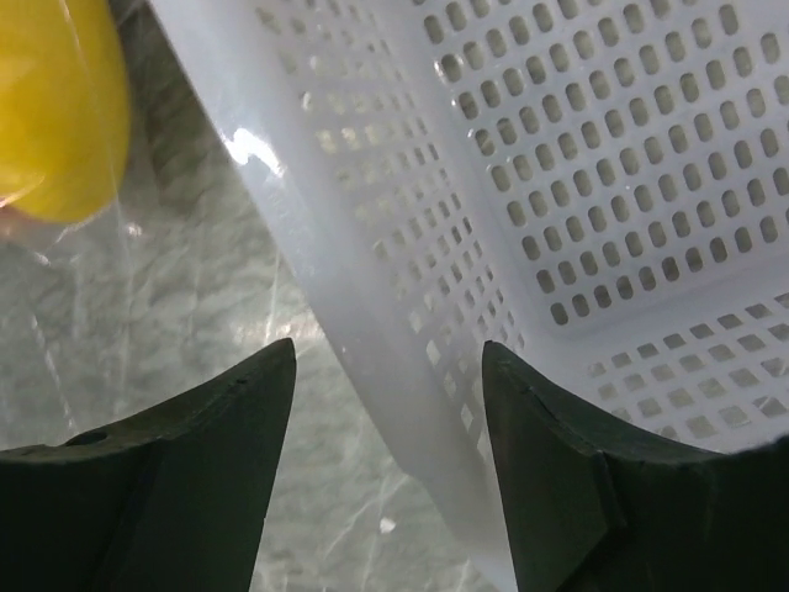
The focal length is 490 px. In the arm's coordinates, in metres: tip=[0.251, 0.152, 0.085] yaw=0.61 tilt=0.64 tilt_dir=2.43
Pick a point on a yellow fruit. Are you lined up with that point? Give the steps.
Yellow fruit: at (64, 93)
Spot straight below the gripper: (386, 353)
Error right in the image: about -0.113 m
Error up in the image: about 0.079 m
Image right, in the arm's axes = (cos(yaw), sin(yaw)) = (cos(0.61), sin(0.61)) = (0.820, 0.573)
Image up, in the arm's axes = (-sin(yaw), cos(yaw)) = (-0.573, 0.820)
Move = error right * image right + error up * image up = -0.113 * (0.820, 0.573) + 0.079 * (-0.573, 0.820) = (-0.138, 0.000) m
Goal = tip + move = (0.251, 0.152) + (-0.138, 0.000) = (0.113, 0.152) m
Distance to move = sqrt((-0.138)^2 + 0.000^2) = 0.138 m
Lined up (within 0.02 m)? 0.138 >= 0.02, so no
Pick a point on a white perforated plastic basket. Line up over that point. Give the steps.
White perforated plastic basket: at (549, 178)
Spot straight below the gripper: (386, 353)
Error right in the image: about 0.052 m
Error up in the image: about 0.050 m
Image right, in the arm's axes = (cos(yaw), sin(yaw)) = (cos(0.61), sin(0.61)) = (0.820, 0.573)
Image up, in the arm's axes = (-sin(yaw), cos(yaw)) = (-0.573, 0.820)
Move = error right * image right + error up * image up = 0.052 * (0.820, 0.573) + 0.050 * (-0.573, 0.820) = (0.014, 0.071) m
Goal = tip + move = (0.251, 0.152) + (0.014, 0.071) = (0.265, 0.223) m
Distance to move = sqrt(0.014^2 + 0.071^2) = 0.072 m
Already lined up (within 0.02 m)? 0.072 >= 0.02, so no
